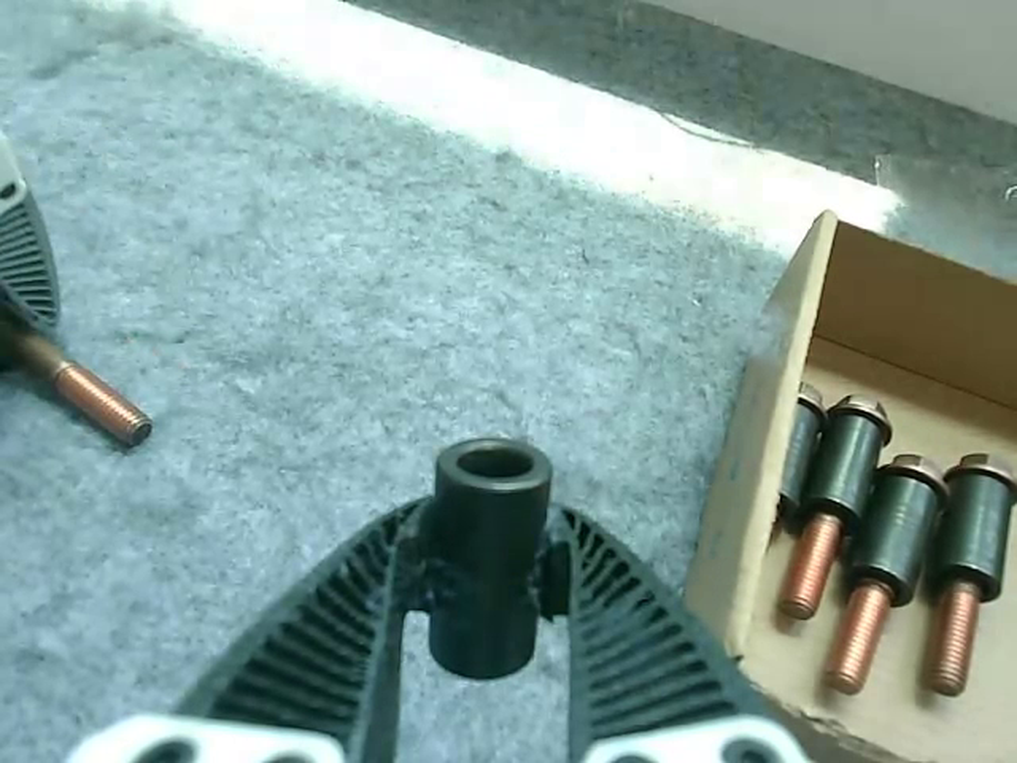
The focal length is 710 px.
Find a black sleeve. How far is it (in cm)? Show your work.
Location: (488, 549)
Endpoints: (467, 678), (493, 439)
Size in pixels = √((493 - 467)² + (678 - 439)²) = 240 px
True size ≈ 3.9 cm
Depth = focal length · true size / size in pixels = 710 · 3.9 / 240 = 11.5 cm
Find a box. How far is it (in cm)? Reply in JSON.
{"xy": [747, 479], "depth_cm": 17.4}
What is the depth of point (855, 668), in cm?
18.1
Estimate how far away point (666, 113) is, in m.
0.343
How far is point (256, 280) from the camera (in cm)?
24.3
